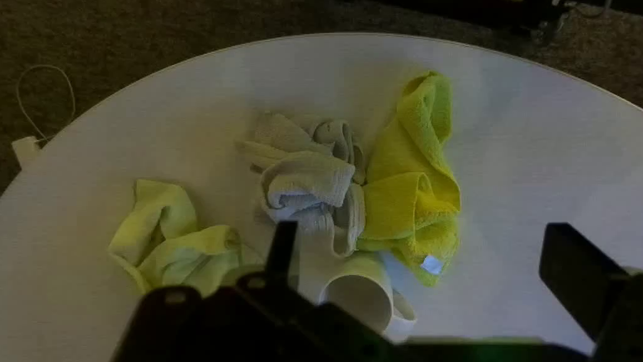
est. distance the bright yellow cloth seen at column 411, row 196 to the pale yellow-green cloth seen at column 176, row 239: 30 cm.
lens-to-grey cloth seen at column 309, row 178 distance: 50 cm.
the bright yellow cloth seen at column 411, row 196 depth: 49 cm.
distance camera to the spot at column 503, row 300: 56 cm.
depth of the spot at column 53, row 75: 143 cm.
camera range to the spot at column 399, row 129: 51 cm.
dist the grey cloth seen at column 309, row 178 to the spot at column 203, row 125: 18 cm.
